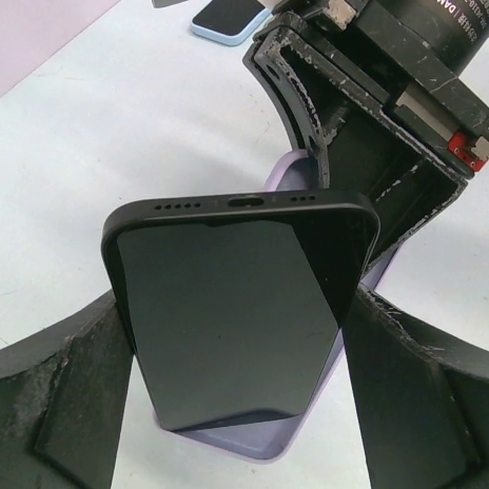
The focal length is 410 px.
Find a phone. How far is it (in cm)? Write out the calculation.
Location: (234, 286)
Edges: (122, 319), (351, 303)
Size in pixels = √((351 - 122)² + (319 - 303)²) = 230 px
Real size ≈ 7.1 cm
Depth = focal length · real size / size in pixels = 410 · 7.1 / 230 = 12.7 cm
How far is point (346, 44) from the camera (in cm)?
14.9
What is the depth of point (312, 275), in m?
0.119
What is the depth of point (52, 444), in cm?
7.7
